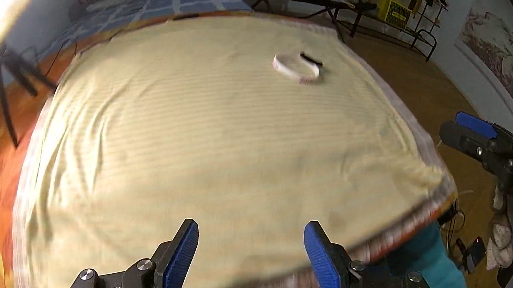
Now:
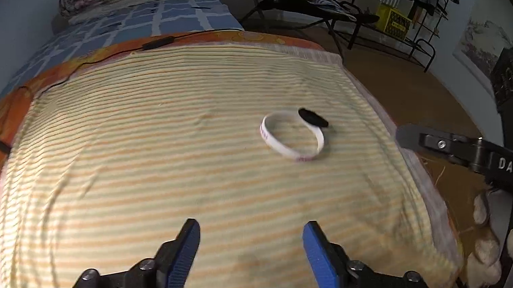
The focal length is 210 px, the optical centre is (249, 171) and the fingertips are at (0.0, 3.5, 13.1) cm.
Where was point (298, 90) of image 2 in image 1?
[300, 46]
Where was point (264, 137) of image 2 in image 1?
[275, 67]
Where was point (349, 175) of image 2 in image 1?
[340, 94]
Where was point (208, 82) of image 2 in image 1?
[231, 38]
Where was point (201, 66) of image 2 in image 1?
[225, 29]
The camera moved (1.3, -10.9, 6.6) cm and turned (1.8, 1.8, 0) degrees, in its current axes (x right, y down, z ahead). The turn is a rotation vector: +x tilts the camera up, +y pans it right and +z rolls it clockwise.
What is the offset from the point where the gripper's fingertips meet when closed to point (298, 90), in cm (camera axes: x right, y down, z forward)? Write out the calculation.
In image 1: (300, 46)
Lens distortion: too large to triangulate
Estimated depth: about 28.1 cm
Right of the camera: about 7.1 cm
Down from the camera: about -11.8 cm
Offset = (right, down, depth) - fingertips = (7.1, -11.8, 28.1) - (0.0, 3.5, 13.1) = (7.1, -15.3, 15.0) cm
Is that point where the fingertips would close? no
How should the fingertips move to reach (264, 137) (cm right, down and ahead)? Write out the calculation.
In image 1: (275, 67)
Lens distortion: too large to triangulate
Estimated depth: about 21.9 cm
Right of the camera = (x - centre x) * depth / focal length = (264 - 249) * 21.9 / 210 = 1.6 cm
Down from the camera = (y - centre y) * depth / focal length = (137 - 171) * 21.9 / 210 = -3.5 cm
Offset = (right, down, depth) - fingertips = (1.6, -3.5, 21.9) - (0.0, 3.5, 13.1) = (1.6, -7.0, 8.8) cm
Is that point where the fingertips would close? no
